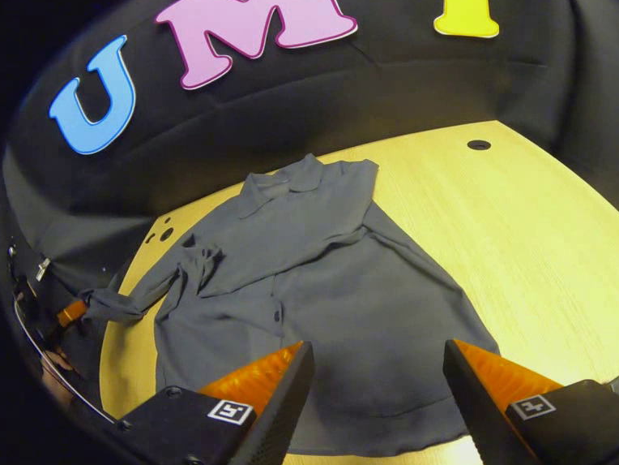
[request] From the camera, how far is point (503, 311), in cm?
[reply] That's 21.6cm.
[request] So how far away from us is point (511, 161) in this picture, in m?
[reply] About 0.389m.
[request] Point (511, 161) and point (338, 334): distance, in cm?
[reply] Looks like 49.1cm.
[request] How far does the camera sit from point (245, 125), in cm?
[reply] I'd say 53.9cm.
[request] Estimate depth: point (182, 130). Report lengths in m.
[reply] Somewhere near 0.520m.
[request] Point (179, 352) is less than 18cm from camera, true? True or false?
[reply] False.
